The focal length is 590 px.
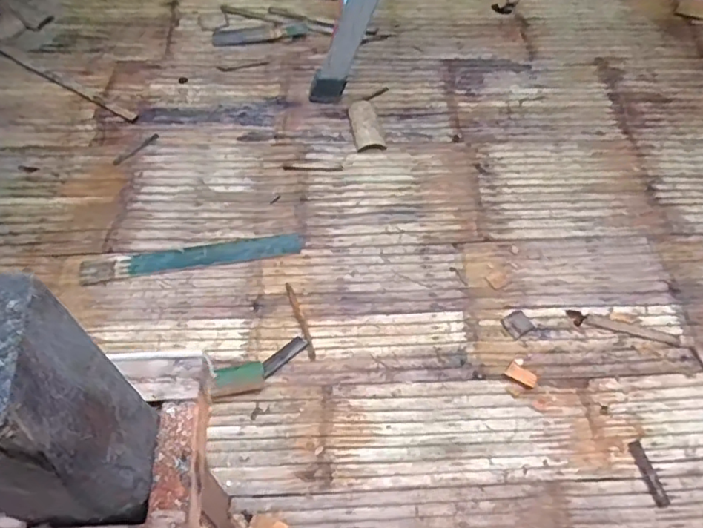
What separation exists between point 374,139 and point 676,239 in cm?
73.1

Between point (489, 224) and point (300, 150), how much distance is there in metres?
0.486

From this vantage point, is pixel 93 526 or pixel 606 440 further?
pixel 606 440

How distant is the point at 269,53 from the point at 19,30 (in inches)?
28.21

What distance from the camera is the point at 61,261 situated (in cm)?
122.3

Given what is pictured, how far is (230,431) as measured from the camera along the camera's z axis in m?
1.030

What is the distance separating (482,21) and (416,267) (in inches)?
37.71

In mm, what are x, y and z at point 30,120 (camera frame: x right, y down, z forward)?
(-807, -361, 1478)

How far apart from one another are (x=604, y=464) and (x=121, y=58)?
1530 millimetres

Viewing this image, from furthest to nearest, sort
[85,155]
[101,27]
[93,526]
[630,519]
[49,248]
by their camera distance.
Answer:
[101,27] → [85,155] → [49,248] → [630,519] → [93,526]

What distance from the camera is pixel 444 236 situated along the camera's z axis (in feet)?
4.244

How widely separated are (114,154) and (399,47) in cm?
84.6

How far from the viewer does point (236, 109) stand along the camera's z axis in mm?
1520

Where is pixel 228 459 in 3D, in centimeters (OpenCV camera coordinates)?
(-21.1, 33.4, 100.4)

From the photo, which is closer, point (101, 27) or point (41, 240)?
point (41, 240)

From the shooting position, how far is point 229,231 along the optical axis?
4.211ft

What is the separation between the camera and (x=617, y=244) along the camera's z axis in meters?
1.304

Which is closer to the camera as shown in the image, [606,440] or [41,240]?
[606,440]

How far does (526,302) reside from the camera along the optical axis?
1.200 metres

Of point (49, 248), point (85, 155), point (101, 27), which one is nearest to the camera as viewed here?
point (49, 248)

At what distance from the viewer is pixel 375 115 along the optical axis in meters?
1.506

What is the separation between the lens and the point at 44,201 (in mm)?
1327

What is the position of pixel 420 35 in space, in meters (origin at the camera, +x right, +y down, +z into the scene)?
(0.203, -0.674, 1.735)
